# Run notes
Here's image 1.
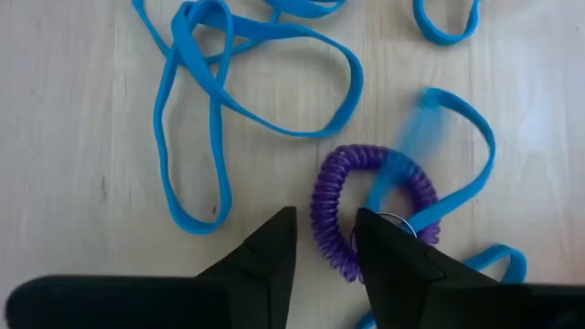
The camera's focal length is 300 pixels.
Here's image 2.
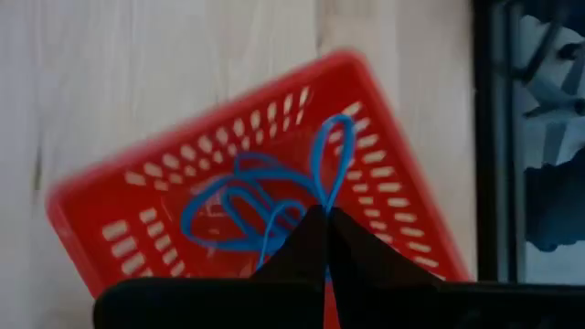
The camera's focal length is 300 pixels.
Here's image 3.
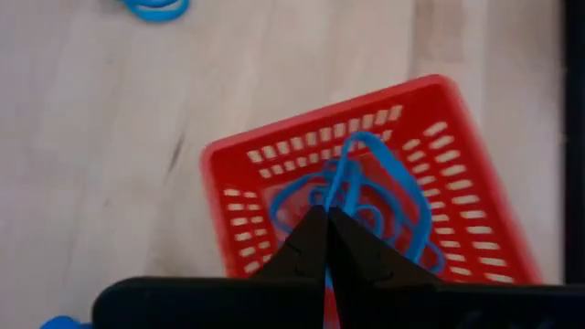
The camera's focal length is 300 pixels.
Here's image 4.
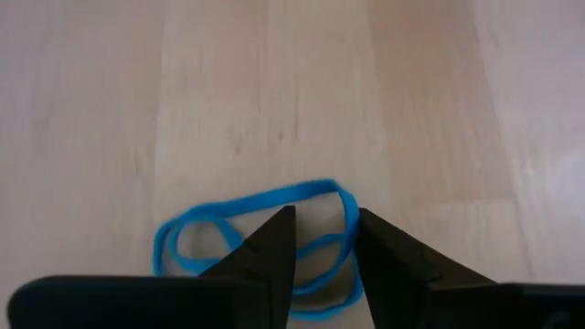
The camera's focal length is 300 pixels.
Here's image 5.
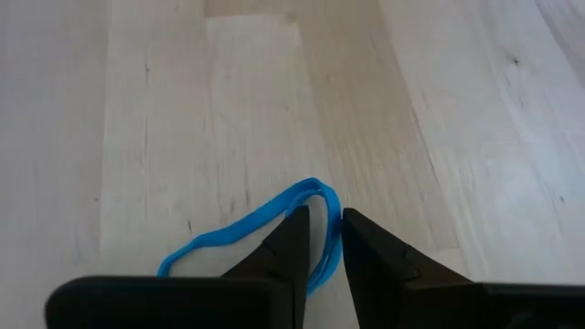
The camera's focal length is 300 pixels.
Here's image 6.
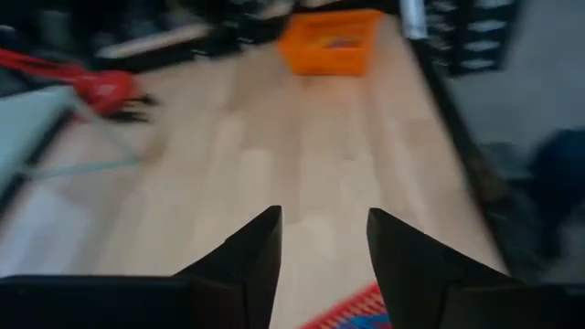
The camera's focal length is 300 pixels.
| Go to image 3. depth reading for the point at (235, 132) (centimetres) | 19.2 |
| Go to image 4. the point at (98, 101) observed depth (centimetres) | 12.7 |
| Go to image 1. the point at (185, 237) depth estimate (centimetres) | 9.6 |
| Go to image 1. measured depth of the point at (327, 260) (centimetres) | 10.3 |
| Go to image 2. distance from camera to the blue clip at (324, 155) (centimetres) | 16.3 |
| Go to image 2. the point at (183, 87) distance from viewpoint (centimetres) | 15.5 |
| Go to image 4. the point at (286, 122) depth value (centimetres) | 12.5 |
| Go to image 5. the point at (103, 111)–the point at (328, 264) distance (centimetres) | 12.0 |
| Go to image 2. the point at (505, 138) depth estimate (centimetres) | 18.4 |
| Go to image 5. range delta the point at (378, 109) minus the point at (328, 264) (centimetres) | 3.2 |
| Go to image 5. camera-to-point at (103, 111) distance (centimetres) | 13.4 |
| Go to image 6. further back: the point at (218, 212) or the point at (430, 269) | point at (218, 212) |
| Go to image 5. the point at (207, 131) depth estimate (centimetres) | 13.5 |
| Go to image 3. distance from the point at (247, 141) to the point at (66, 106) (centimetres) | 14.9 |
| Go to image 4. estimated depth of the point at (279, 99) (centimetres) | 12.8 |
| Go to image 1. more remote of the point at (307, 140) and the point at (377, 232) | point at (307, 140) |
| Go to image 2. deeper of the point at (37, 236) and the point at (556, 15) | point at (556, 15) |
